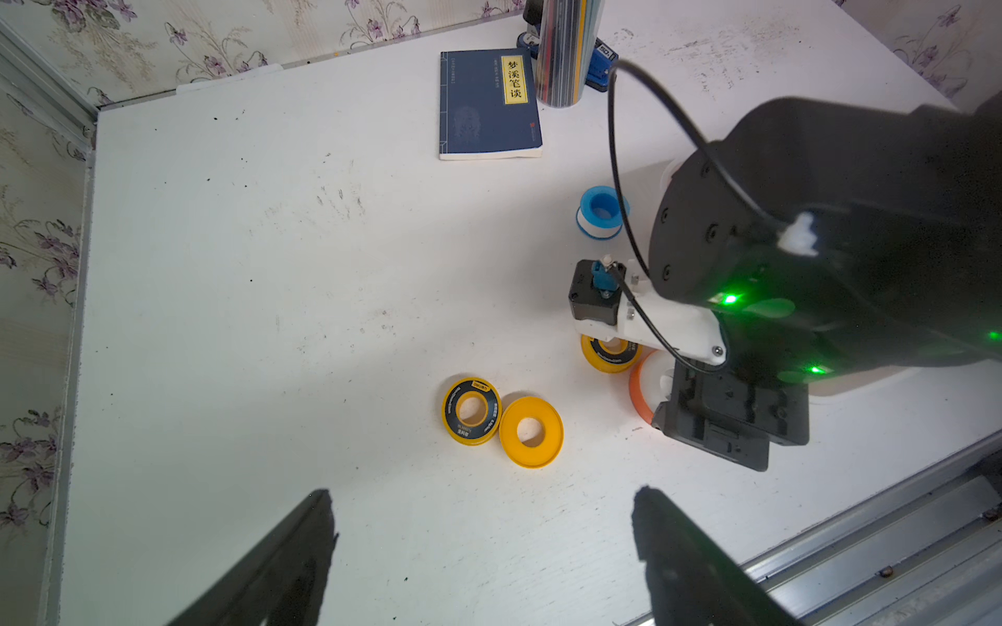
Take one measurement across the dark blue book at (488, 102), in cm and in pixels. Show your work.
Actual span ≈ 12.6 cm
Endpoints: (440, 105), (535, 101)
Span in the image = √((535 - 440)² + (105 - 101)²) = 95 px
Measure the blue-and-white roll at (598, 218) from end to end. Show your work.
Actual span ≈ 5.8 cm
Endpoints: (592, 187), (603, 239)
Span in the image = √((603 - 592)² + (239 - 187)²) = 53 px
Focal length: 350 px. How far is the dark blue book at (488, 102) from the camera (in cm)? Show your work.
Distance = focal length · actual span / span in the image = 350 · 12.6 / 95 = 46.4 cm
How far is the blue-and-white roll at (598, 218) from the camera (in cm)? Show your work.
Distance = focal length · actual span / span in the image = 350 · 5.8 / 53 = 38.3 cm
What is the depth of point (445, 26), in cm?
57.1
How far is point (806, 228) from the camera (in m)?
0.103
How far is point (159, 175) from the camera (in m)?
0.429
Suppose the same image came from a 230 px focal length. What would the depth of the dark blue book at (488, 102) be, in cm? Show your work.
Distance = focal length · actual span / span in the image = 230 · 12.6 / 95 = 30.5 cm
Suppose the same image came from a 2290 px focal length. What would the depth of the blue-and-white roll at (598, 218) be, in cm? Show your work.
Distance = focal length · actual span / span in the image = 2290 · 5.8 / 53 = 250.6 cm
